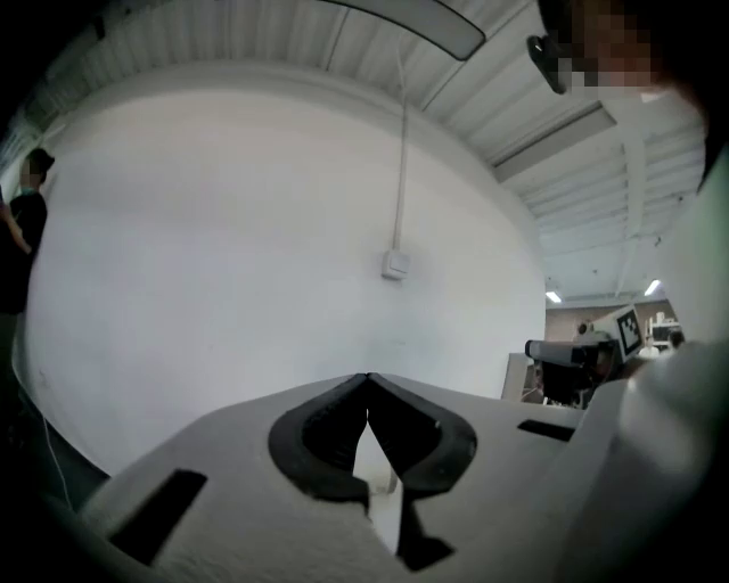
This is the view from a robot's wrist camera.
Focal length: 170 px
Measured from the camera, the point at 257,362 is 16.9 in away.
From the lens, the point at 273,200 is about 19.3 in away.
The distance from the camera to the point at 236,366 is 15.9 in.
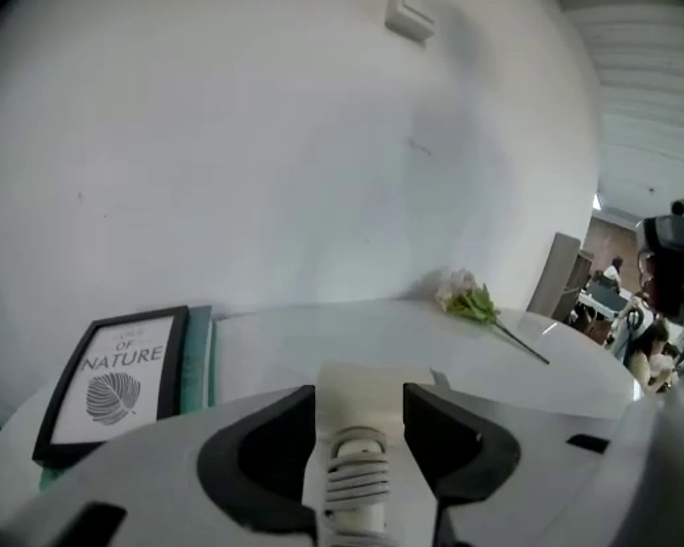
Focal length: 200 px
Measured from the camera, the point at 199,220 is 10.7 in away.
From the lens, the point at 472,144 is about 14.2 in away.
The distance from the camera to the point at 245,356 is 9.7 in.
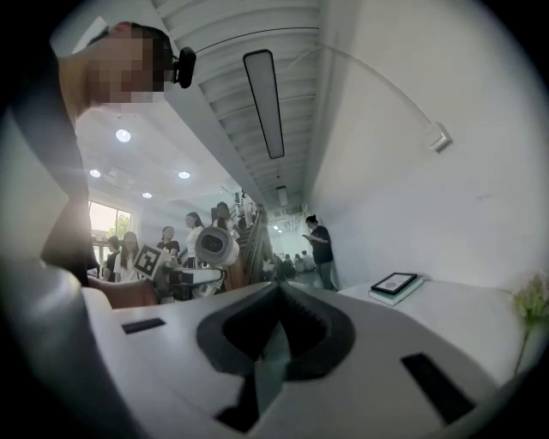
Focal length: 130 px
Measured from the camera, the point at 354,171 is 38.5 in away.
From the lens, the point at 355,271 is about 52.8 in away.
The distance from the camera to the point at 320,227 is 90.8 in.
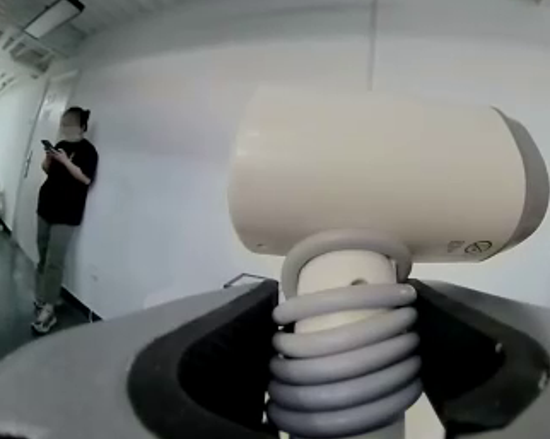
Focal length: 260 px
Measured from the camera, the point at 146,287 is 64.8 in away.
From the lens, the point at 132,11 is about 74.8 in away.
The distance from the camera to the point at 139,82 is 71.9 in.
